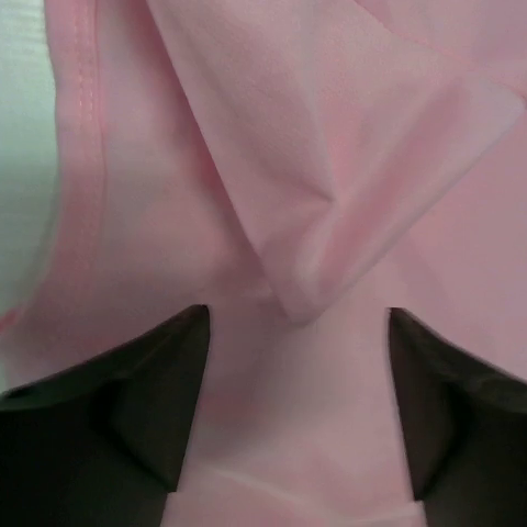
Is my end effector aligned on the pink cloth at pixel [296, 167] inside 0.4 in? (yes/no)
no
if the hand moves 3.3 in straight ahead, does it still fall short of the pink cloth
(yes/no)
no
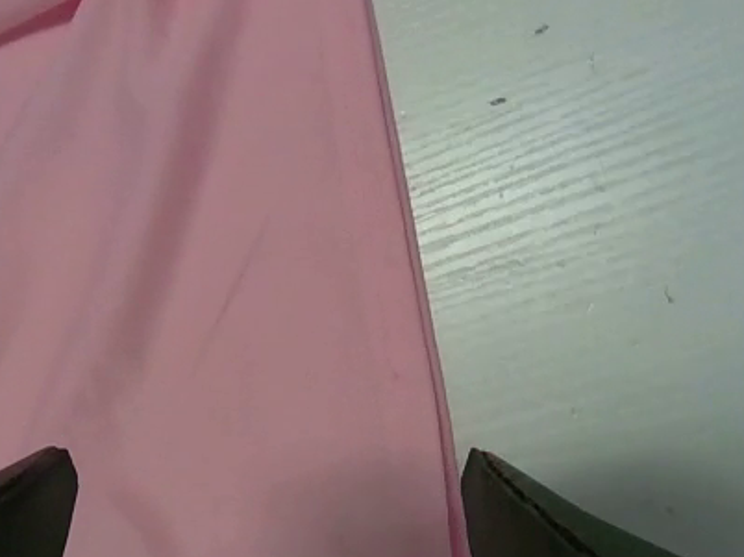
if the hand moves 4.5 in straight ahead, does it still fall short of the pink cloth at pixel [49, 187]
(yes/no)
yes
